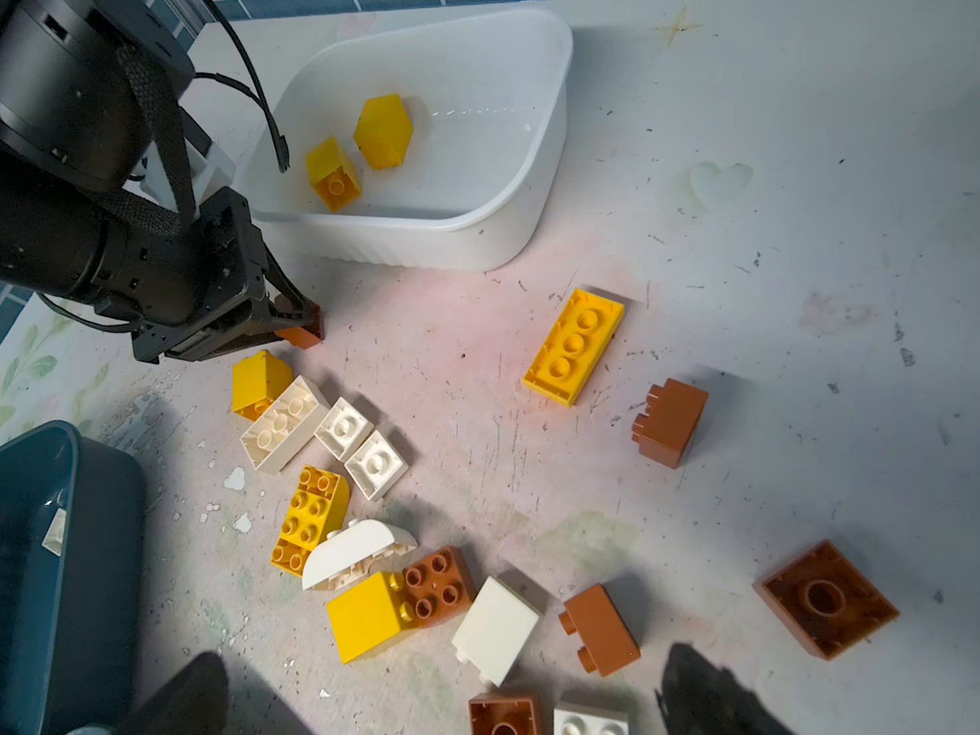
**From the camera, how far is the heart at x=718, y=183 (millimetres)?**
277 millimeters

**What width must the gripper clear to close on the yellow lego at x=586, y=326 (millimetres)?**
34 millimeters

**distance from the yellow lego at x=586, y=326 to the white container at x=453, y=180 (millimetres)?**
170 millimeters

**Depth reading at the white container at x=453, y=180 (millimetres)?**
357 millimeters

